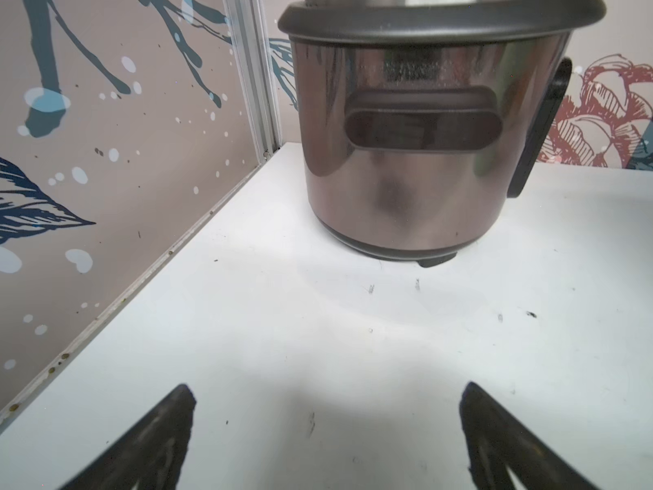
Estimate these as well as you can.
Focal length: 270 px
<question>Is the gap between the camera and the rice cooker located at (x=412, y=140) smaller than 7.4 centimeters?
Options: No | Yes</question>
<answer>No</answer>
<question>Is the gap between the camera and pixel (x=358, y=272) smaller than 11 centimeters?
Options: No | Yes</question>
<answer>No</answer>
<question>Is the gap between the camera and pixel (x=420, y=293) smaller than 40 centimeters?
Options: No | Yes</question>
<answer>Yes</answer>
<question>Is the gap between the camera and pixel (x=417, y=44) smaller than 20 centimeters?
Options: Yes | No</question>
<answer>Yes</answer>
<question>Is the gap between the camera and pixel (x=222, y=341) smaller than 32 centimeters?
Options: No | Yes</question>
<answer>Yes</answer>
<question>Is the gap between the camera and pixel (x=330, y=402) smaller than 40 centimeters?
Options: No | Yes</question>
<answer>Yes</answer>
